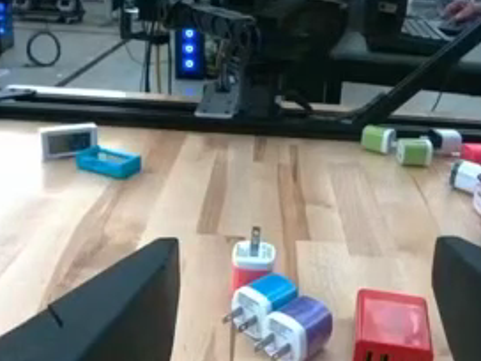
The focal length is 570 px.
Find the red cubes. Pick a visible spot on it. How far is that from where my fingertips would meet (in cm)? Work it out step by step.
Where the fingertips would meet: at (311, 258), depth ~ 11.0 cm
Red cubes: at (389, 333), depth ~ 33.5 cm
Ahead = object depth - fingertip depth = 33.5 - 11.0 = 22.5 cm
Right of the fingertips ~ 6.7 cm
Down from the fingertips ~ 8.4 cm
Straight-line distance = sqrt(ahead**2 + right**2 + down**2) = sqrt(22.5**2 + 6.7**2 + 8.4**2) = 24.9 cm
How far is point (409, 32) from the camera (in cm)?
104.2
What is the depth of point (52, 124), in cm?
73.5
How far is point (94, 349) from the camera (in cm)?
6.5
